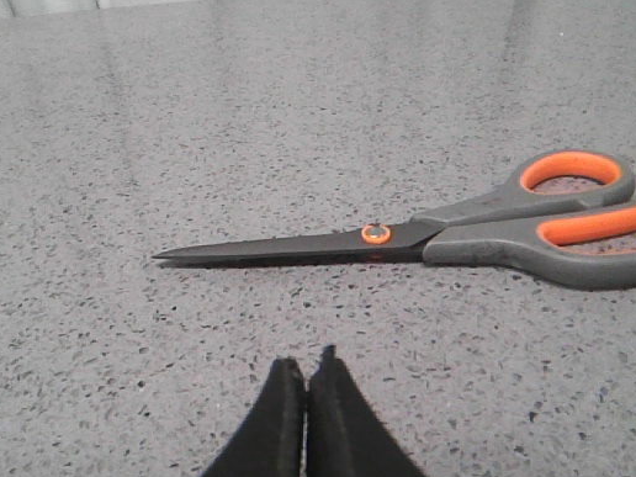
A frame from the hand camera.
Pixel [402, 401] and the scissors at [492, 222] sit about 8.1 cm from each other.
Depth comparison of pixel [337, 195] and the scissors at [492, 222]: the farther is pixel [337, 195].
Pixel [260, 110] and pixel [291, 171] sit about 7.4 cm from each other.
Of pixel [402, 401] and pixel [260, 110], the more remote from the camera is pixel [260, 110].
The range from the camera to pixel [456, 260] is 21.1 cm.
